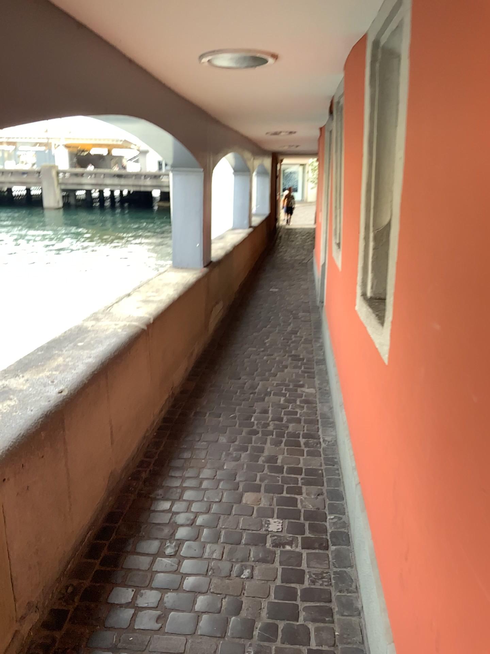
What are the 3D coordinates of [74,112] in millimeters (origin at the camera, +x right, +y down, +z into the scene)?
(-635, -775, 2041)

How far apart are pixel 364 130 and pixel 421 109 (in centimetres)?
115

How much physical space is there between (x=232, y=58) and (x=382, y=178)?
3.46 ft

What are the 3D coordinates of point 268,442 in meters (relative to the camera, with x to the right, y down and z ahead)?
(0.14, 0.70, 3.12)

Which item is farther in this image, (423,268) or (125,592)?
(125,592)

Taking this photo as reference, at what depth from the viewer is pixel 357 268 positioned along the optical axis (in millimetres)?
2557

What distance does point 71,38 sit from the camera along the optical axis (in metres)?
2.05

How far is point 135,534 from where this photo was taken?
2307 millimetres

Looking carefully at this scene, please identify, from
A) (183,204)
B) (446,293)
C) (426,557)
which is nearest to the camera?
(446,293)

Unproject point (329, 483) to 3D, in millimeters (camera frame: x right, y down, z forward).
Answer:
(423, 808, 2707)

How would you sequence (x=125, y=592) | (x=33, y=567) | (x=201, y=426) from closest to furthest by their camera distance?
(x=33, y=567), (x=125, y=592), (x=201, y=426)

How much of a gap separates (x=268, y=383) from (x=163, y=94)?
2.05 metres

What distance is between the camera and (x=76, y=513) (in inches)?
84.0

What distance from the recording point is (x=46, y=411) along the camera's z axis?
1929 millimetres

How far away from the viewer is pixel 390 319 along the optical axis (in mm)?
1668

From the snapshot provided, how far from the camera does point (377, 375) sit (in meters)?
1.86

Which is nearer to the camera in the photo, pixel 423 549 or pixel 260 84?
pixel 423 549

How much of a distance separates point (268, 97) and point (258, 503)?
9.30 feet

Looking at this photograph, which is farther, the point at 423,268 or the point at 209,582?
the point at 209,582

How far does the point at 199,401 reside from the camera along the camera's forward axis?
144 inches

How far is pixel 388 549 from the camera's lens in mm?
1595

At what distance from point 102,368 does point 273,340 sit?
8.71 ft

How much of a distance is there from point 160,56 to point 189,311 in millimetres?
2004
